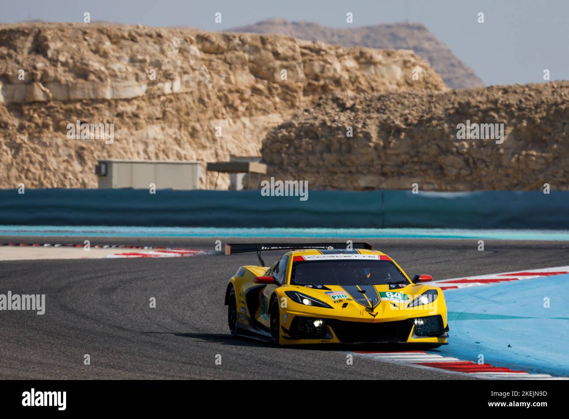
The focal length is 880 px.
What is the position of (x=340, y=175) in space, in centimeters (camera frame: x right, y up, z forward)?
(364, 222, 5691)

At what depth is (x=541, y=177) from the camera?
52.0 m

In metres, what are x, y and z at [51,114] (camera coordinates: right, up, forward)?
(-18.28, 7.47, 69.00)

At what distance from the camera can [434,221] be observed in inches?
1126

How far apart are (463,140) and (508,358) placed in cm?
4728

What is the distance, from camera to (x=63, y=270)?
18109 mm

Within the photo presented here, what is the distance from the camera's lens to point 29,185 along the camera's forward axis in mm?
65625

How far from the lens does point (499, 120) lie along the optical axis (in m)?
55.2

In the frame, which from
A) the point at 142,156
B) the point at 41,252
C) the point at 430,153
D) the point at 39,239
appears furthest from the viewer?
the point at 142,156

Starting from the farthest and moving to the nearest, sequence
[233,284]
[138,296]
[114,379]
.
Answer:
[138,296], [233,284], [114,379]

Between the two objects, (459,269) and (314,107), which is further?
(314,107)

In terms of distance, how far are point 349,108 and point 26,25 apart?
30.7 meters

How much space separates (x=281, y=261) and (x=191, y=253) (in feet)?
41.2

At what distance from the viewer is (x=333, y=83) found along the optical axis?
79.0m

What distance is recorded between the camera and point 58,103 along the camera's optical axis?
228 feet

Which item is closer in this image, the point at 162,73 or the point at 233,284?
the point at 233,284

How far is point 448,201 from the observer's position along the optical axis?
28.6 meters

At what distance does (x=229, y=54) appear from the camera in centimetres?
7738

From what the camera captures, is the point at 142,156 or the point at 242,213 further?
the point at 142,156

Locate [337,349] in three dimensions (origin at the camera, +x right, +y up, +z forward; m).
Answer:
(0.56, -1.48, 9.32)

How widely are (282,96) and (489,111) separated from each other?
25.2 m

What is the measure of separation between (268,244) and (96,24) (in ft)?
226

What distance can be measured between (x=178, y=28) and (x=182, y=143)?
12613 mm
